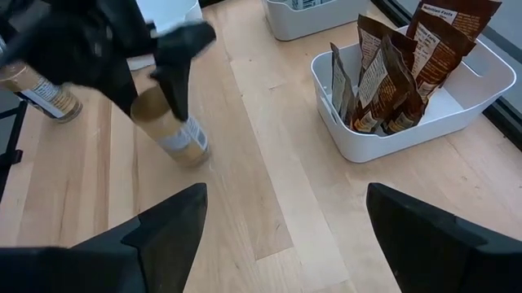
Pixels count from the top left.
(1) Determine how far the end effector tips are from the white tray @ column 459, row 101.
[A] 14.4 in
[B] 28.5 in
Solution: A
